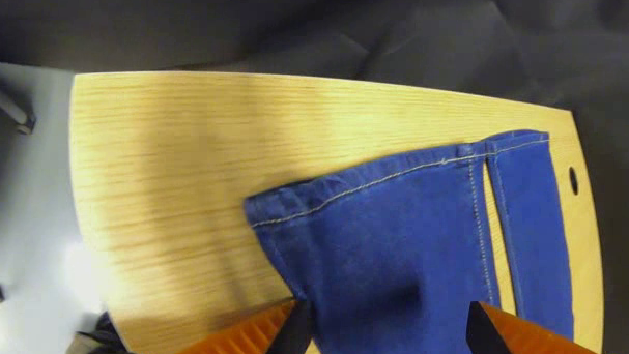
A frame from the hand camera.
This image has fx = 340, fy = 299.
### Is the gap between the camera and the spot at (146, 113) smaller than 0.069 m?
no

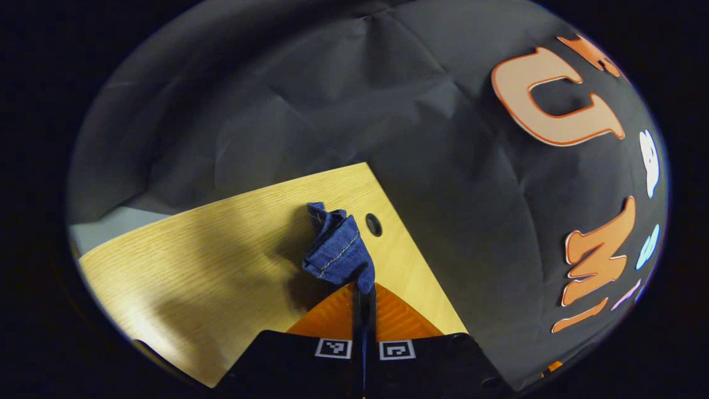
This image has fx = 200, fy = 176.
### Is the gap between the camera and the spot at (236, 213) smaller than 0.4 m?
yes

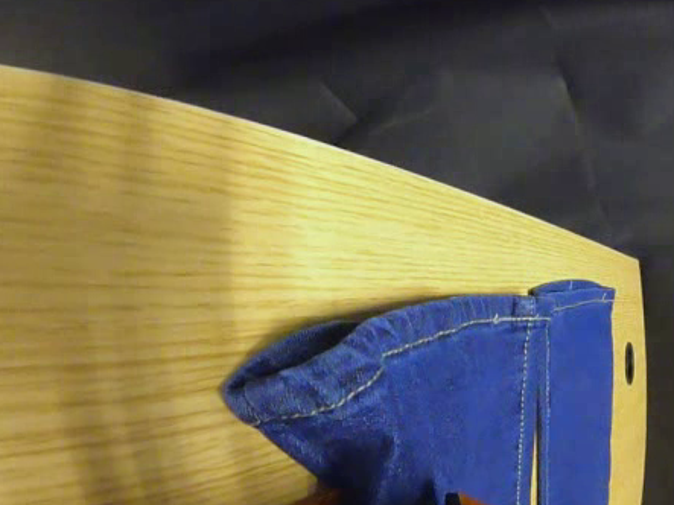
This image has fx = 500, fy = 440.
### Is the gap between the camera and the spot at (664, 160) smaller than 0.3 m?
no

